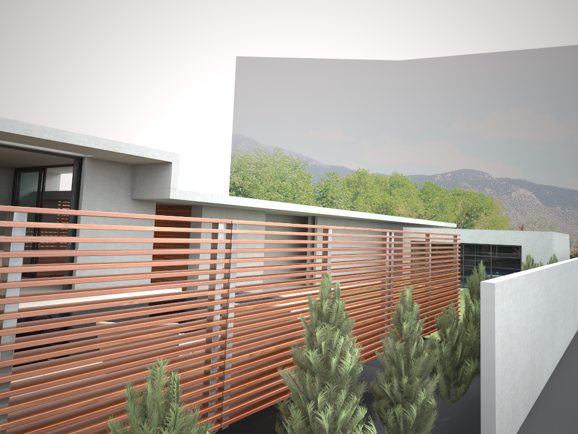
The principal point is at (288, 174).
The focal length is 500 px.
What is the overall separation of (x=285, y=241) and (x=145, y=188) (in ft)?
28.9

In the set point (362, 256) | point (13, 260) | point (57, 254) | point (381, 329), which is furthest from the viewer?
point (381, 329)

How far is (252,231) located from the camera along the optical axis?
4.63 meters

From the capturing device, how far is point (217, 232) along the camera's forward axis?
4.23m

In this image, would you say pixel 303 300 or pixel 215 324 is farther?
pixel 303 300

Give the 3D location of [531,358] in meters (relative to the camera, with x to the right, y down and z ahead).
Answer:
(4.22, 3.19, 8.69)

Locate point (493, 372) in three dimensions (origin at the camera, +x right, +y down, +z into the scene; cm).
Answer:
(262, 252, 638)

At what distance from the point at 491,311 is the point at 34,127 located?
8.63 meters

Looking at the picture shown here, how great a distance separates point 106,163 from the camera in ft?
41.8

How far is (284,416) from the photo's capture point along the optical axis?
411cm

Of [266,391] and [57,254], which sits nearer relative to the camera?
[57,254]

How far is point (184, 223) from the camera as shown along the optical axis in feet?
55.5

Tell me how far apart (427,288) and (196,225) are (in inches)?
347

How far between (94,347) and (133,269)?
10.6 m

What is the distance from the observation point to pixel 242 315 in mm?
4539

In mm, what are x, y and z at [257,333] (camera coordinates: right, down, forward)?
(-292, 1475, 4646)

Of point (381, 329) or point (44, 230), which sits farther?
point (44, 230)

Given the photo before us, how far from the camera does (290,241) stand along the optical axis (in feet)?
16.9

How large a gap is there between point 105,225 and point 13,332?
2.70 ft

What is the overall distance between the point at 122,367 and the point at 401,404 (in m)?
3.31

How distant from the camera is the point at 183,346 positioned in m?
3.99

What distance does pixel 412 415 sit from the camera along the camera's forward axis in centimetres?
527

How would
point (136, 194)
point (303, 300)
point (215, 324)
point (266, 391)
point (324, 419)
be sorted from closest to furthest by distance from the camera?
point (324, 419) < point (215, 324) < point (266, 391) < point (303, 300) < point (136, 194)
